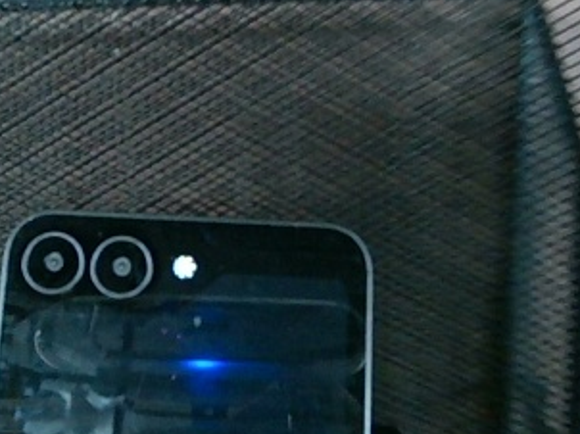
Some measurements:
Which one is more in the foreground, the surface at (41, 279) or the surface at (317, 169)?
surface at (41, 279)
depth from camera for the surface at (219, 116)
(in millimetres) Digits only.
246
How much distance separates the camera from the surface at (559, 2)? (in millimetres) Digits only.
232
how far between the surface at (58, 392) and the surface at (317, 169)
(in millimetres) Digits only.
130
depth from camera for the surface at (58, 392)
(in millimetres) Digits only.
144
How far away from the viewer does the surface at (277, 375) sit? (in millimetres) Digits only.
147
